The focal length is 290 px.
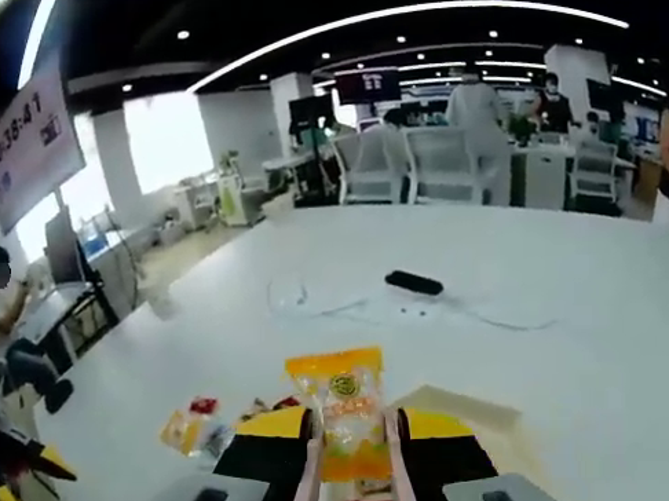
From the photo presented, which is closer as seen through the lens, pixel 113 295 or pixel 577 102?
pixel 113 295

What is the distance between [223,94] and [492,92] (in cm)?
545.3

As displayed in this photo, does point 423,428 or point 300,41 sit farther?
point 300,41

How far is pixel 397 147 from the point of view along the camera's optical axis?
1886 mm

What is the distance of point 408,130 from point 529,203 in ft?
4.819

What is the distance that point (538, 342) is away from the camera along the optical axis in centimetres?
32.7

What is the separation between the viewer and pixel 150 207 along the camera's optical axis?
4.245 meters

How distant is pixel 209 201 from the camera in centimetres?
436.2

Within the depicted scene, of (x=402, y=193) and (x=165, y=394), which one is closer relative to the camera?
(x=165, y=394)

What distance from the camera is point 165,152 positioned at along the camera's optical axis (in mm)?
4422

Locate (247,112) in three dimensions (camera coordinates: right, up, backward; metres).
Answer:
(-1.956, 3.070, -5.746)

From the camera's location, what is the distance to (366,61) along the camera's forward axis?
5.530 metres

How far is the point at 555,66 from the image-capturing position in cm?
329.4

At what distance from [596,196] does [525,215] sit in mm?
2032

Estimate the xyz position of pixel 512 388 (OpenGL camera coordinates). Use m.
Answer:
(0.214, -0.165, -0.275)

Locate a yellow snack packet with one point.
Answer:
(340,408)

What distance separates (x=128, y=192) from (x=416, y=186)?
447.9cm

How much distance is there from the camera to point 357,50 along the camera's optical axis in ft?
15.891
